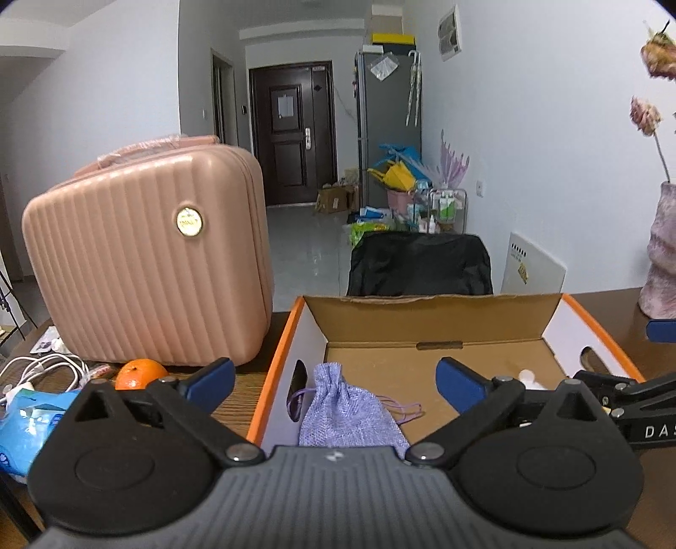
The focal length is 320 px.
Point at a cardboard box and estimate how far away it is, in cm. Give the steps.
Position in the image: (332, 201)
Opposite edges: (316, 200), (347, 199)
Span in pixels = √((347 - 316)² + (200 - 199)²) = 31 px
Actual span ≈ 39.9 cm
Depth = focal length · actual span / span in pixels = 320 · 39.9 / 31 = 411.9 cm
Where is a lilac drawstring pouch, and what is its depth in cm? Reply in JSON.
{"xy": [343, 416], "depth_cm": 22.9}
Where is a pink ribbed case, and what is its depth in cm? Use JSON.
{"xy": [130, 286], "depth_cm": 27.1}
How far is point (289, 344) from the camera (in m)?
0.272
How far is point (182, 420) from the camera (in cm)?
6.9
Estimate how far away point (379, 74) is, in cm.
228.6
